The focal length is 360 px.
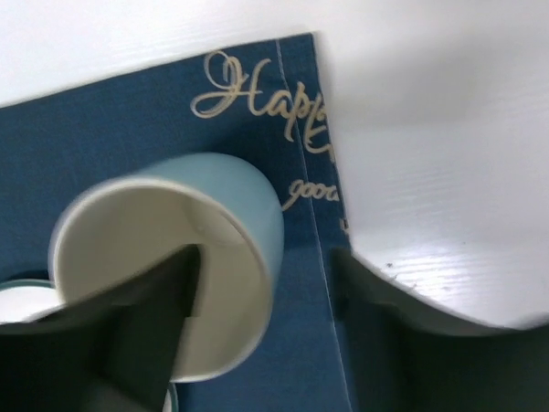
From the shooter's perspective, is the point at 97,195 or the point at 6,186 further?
the point at 6,186

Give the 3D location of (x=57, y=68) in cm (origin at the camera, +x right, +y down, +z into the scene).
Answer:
(-12.8, -8.1, 21.0)

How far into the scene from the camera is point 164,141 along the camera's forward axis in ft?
0.704

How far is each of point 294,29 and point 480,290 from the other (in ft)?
0.624

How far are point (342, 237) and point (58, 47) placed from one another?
0.201m

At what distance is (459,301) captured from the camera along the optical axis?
22.4cm

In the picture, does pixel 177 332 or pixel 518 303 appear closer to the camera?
pixel 177 332

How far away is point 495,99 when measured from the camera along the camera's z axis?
0.609 feet

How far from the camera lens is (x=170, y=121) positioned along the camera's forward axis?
21.1cm

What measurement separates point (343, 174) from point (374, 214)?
0.100 feet

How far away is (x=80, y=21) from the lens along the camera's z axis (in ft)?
0.658

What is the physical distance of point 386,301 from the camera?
8.6cm

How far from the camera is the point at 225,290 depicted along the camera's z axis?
7.22 inches

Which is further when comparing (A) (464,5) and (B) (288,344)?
(B) (288,344)

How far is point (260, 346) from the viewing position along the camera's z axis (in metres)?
0.254

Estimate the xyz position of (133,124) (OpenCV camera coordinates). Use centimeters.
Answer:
(-8.4, -4.8, 21.4)

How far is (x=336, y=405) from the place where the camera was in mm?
261

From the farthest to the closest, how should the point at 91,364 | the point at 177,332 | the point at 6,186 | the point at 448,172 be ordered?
1. the point at 6,186
2. the point at 448,172
3. the point at 177,332
4. the point at 91,364

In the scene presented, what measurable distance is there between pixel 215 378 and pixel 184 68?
0.217 meters

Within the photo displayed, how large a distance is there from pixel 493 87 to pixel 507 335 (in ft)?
0.615

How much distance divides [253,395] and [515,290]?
195 mm

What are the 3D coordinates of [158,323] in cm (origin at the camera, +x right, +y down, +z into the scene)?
(-3.2, 3.2, 9.7)

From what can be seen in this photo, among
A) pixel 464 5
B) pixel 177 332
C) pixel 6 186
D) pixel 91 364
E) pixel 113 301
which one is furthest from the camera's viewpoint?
pixel 6 186
